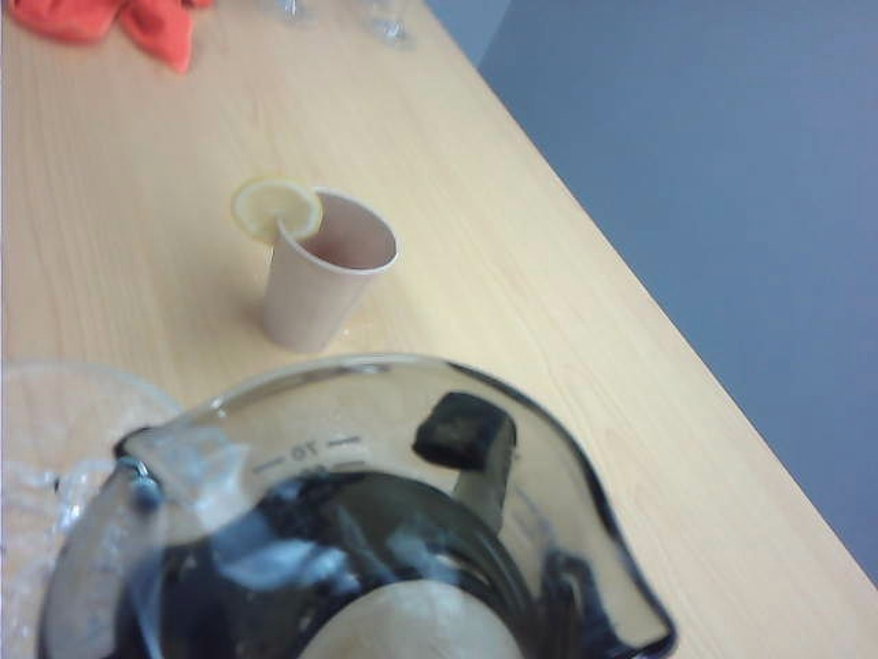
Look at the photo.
Find the true width of the lemon slice. (Unit: centimetres) Round it. Write numbers in words. -> three centimetres
What would a ruler say the lemon slice is, lengthwise in centimetres? Round it. Write numbers in words. -> five centimetres
Where along the depth axis is the cup at pixel <321, 275>, counting from the camera in centimetres? Round it. Write numbers in words. -> thirty-six centimetres
